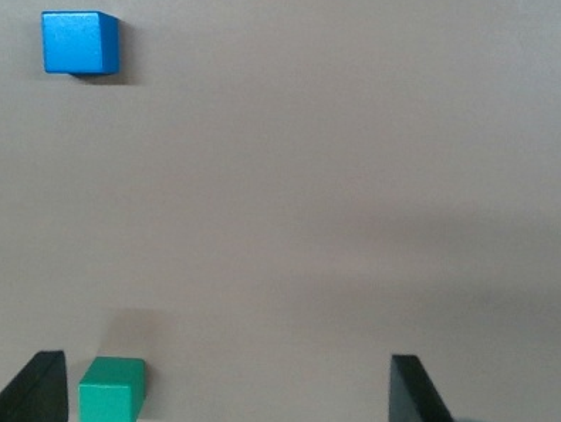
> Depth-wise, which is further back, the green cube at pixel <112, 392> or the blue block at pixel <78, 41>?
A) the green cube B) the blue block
A)
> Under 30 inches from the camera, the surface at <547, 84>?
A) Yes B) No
A)
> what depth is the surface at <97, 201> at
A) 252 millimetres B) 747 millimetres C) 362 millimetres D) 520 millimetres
D)
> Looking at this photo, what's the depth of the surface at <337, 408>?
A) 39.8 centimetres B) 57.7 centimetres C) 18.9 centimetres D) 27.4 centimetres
B)
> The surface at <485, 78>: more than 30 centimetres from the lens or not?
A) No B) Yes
B)
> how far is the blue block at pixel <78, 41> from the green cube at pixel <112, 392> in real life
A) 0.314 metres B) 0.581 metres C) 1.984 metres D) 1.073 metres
A)
